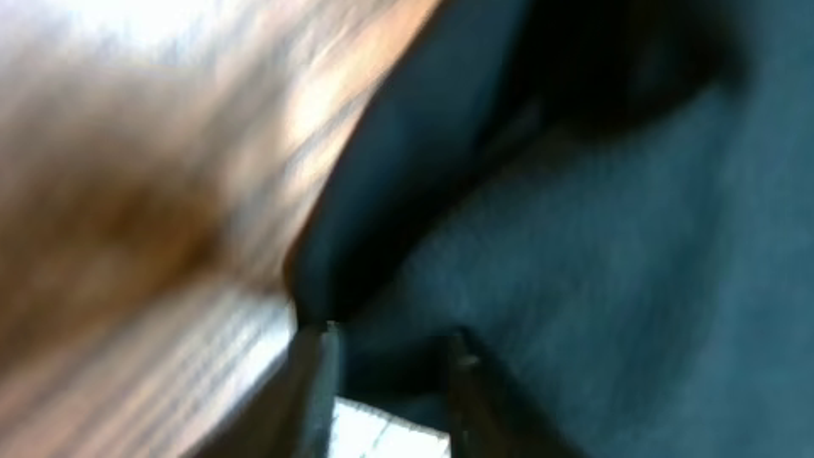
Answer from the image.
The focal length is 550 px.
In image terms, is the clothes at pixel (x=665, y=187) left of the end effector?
No.
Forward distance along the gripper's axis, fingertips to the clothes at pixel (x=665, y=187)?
Around 0.060m.
